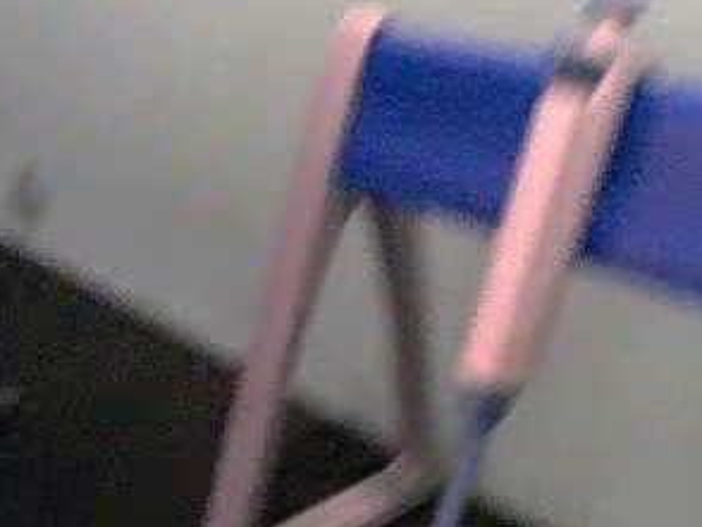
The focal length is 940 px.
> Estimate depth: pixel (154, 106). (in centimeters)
Approximately 69.6 centimeters.
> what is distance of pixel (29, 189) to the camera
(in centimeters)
Around 84.9 centimeters.
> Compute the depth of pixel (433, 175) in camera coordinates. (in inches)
The camera is 14.6 inches from pixel (433, 175).
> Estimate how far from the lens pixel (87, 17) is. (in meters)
The depth is 0.729 meters.
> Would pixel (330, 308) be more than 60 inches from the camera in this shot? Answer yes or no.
no
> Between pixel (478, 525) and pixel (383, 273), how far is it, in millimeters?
The distance is about 157 millimeters.
